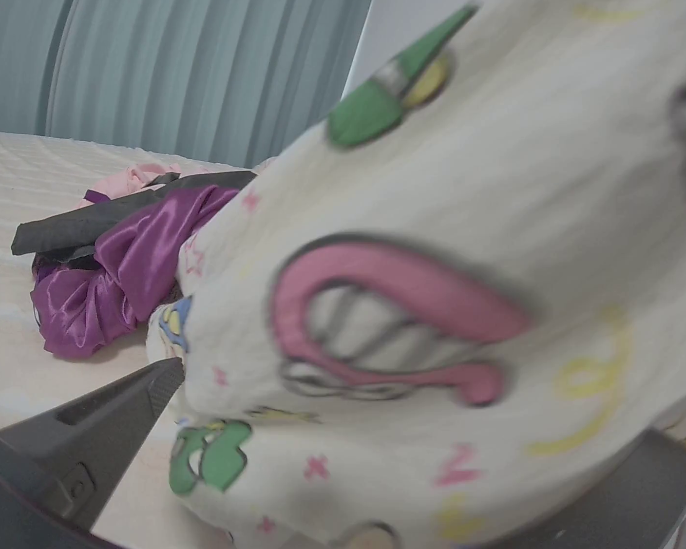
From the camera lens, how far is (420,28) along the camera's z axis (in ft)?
2.591

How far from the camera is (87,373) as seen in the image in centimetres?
11.3

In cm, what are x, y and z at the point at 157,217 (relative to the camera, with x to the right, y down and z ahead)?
(-11.9, -3.4, 13.2)

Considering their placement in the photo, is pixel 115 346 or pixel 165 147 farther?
pixel 165 147

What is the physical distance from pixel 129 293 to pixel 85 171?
0.589 meters

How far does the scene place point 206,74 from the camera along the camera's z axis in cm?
96.0

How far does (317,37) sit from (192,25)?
29.51 inches

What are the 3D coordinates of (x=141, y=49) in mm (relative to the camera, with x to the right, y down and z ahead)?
(-1011, -1147, 715)

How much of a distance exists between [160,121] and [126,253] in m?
1.427

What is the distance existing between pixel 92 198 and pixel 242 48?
1.363m

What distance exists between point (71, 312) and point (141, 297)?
0.056m

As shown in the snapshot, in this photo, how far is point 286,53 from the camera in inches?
43.51

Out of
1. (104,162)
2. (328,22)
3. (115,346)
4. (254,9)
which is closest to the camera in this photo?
(115,346)

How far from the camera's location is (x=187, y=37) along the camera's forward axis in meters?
0.799

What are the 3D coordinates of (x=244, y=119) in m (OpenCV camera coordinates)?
(-0.543, -0.878, 1.189)

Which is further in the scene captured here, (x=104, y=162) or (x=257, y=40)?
(x=257, y=40)

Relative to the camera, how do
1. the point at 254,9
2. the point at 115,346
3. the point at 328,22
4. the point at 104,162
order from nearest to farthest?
the point at 115,346
the point at 104,162
the point at 254,9
the point at 328,22

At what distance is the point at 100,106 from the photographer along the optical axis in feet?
2.499

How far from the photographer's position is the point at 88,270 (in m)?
0.138

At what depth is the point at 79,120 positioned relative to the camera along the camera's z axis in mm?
733

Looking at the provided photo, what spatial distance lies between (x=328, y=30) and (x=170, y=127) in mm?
1140

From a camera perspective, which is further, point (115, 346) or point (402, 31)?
point (402, 31)

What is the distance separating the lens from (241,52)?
0.977m
